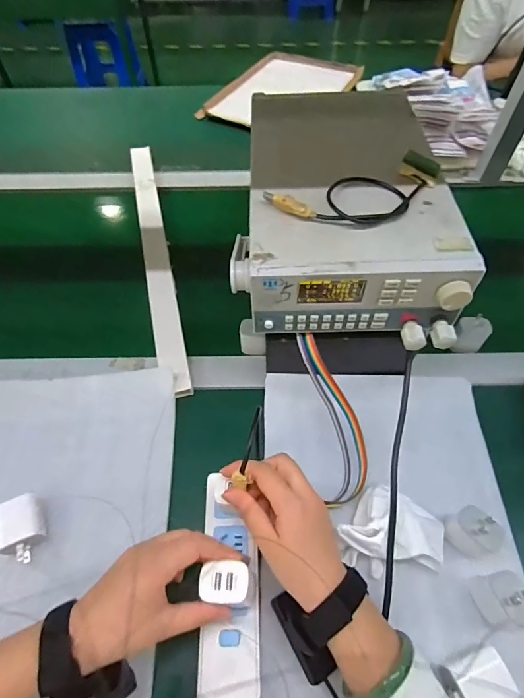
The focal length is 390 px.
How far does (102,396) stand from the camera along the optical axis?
1.635 ft

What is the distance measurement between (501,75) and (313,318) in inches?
41.43

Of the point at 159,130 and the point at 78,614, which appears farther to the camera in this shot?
the point at 159,130

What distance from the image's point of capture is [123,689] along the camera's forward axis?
1.046 ft

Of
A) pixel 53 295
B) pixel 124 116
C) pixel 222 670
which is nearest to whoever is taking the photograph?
pixel 222 670

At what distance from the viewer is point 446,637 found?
0.361 m

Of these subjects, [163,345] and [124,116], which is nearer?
[163,345]

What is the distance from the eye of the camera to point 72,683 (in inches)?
11.22

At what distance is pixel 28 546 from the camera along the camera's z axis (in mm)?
399

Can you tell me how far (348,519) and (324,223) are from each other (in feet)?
1.022

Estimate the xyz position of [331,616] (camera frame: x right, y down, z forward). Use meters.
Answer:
(0.055, 0.213, 0.313)

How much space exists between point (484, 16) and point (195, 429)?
1251 millimetres

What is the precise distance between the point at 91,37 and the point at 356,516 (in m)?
2.789

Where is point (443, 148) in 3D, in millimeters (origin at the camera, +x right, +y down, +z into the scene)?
(363, -401, 790)

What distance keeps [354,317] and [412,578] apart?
26.5 centimetres

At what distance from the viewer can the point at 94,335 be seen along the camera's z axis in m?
0.738

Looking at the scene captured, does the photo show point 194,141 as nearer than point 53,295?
No

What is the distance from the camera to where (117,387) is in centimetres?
50.2

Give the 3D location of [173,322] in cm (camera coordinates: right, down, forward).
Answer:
(-12.5, -3.8, 55.5)

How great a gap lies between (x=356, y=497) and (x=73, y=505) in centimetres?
31.4

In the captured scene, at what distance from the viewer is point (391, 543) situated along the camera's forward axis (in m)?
0.382

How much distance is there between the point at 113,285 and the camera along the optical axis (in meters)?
0.734

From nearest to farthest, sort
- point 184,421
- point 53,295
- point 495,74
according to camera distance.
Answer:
point 184,421 → point 53,295 → point 495,74
